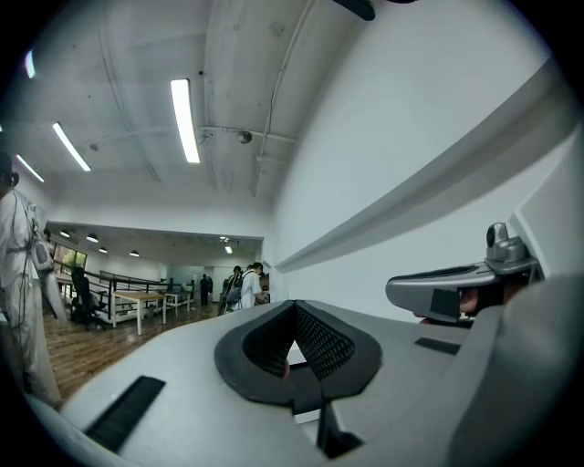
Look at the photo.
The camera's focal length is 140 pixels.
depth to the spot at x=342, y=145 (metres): 0.8
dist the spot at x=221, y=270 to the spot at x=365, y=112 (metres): 5.0
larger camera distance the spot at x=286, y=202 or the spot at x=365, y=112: spot at x=286, y=202
